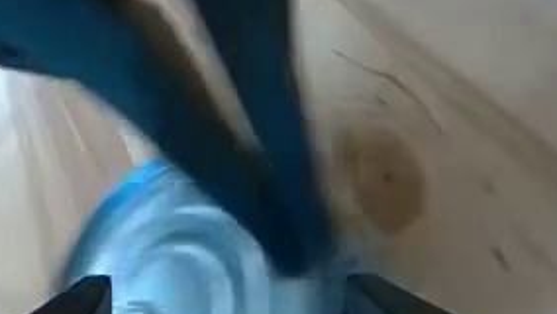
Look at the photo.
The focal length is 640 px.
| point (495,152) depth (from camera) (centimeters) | 15 |
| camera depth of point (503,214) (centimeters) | 14 |
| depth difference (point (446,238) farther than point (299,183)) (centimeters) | 3 |
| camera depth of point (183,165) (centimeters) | 12 |
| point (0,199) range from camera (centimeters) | 27 |
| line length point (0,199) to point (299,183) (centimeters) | 20 |
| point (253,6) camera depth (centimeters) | 11 |
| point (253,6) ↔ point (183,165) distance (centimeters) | 3 |
